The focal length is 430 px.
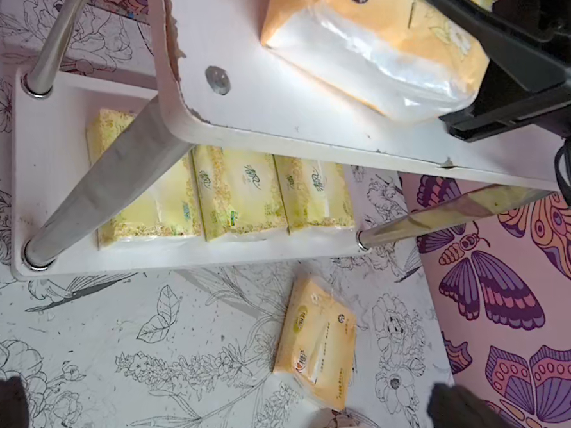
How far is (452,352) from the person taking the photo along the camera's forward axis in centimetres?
88.9

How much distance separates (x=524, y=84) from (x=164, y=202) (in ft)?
0.98

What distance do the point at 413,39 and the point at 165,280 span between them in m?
0.40

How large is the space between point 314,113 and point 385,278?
61.9 cm

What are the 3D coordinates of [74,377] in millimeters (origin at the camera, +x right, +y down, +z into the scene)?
(-204, 146, 410)

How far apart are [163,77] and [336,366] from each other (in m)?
0.51

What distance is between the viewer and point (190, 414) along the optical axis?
1.577 feet

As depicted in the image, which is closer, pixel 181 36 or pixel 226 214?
pixel 181 36

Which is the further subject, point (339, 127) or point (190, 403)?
point (190, 403)

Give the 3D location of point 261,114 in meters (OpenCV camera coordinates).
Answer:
(-0.011, -0.039, 0.176)

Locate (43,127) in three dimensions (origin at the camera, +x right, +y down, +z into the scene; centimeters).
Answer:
(-23.5, -7.8, 38.4)

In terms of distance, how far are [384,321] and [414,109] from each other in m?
0.57

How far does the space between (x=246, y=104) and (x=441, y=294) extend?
816mm

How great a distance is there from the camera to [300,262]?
2.160 ft

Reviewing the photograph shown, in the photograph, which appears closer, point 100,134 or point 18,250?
point 18,250

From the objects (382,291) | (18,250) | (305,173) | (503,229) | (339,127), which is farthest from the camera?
(503,229)

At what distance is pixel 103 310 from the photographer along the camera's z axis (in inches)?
17.50

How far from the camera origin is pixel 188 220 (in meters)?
0.42

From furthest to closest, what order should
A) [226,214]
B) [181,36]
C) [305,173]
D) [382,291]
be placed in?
[382,291]
[305,173]
[226,214]
[181,36]

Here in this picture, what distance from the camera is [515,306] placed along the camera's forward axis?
811mm

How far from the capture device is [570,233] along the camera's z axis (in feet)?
2.48

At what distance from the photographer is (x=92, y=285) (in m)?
0.44

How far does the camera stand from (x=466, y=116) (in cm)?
24.9
